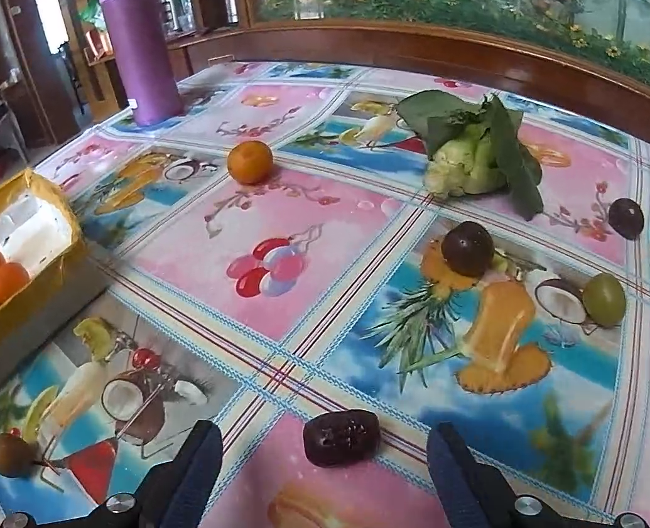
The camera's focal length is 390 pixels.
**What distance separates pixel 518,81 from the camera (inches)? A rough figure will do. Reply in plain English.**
Looks like 34 inches.

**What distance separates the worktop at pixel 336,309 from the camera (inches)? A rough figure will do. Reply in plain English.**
Looks like 7 inches.

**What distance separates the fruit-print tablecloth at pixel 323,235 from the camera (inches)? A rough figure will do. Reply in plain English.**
Looks like 9 inches.

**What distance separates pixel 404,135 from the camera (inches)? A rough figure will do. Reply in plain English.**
Looks like 12 inches.

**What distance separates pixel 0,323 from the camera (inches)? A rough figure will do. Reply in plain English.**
Looks like 6 inches.

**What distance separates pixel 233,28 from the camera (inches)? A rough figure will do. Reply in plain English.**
Looks like 50 inches.

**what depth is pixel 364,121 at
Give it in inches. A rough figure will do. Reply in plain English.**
The depth is 13 inches.

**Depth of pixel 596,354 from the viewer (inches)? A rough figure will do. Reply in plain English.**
6 inches, roughly.

